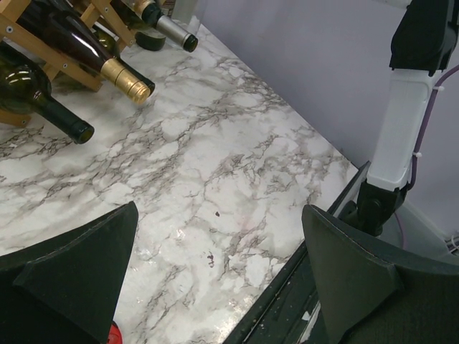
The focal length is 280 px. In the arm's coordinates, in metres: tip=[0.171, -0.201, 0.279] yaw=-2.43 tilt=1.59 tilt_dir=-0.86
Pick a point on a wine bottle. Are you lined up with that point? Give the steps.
Wine bottle: pixel (177, 35)
Where the gripper would land if lowered straight down: (133, 325)
Gap right in the image ≈ -0.044 m (as if seen from straight overhead; perspective puts the point's pixel right of the landing spot)
Gap up in the image ≈ 0.400 m
Image right, in the arm's axes = (cos(yaw), sin(yaw)) = (cos(-2.43), sin(-2.43)) = (-0.757, -0.653)
Image up, in the arm's axes = (-sin(yaw), cos(yaw)) = (0.653, -0.757)
Move = gap right · image right + gap up · image up = -0.044 · (-0.757, -0.653) + 0.400 · (0.653, -0.757) = (0.295, -0.274) m
Goal = tip + move = (0.171, -0.201) + (0.295, -0.274) = (0.466, -0.475) m
Distance to move = √(0.295² + (-0.274)²) = 0.403 m
Lined up (within 0.02 m)? 0.403 ≥ 0.02, so no
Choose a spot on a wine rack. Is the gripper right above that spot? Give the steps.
Wine rack: pixel (54, 64)
Where the gripper would land if lowered straight down: (133, 325)
Gap right in the image ≈ -0.193 m
Gap up in the image ≈ 0.295 m
Image right, in the arm's axes = (cos(yaw), sin(yaw)) = (cos(-2.43), sin(-2.43)) = (-0.757, -0.653)
Image up, in the arm's axes = (-sin(yaw), cos(yaw)) = (0.653, -0.757)
Move = gap right · image right + gap up · image up = -0.193 · (-0.757, -0.653) + 0.295 · (0.653, -0.757) = (0.339, -0.097) m
Goal = tip + move = (0.171, -0.201) + (0.339, -0.097) = (0.510, -0.298) m
Distance to move = √(0.339² + (-0.097)²) = 0.353 m
Lined up (within 0.02 m)? 0.353 ≥ 0.02, so no
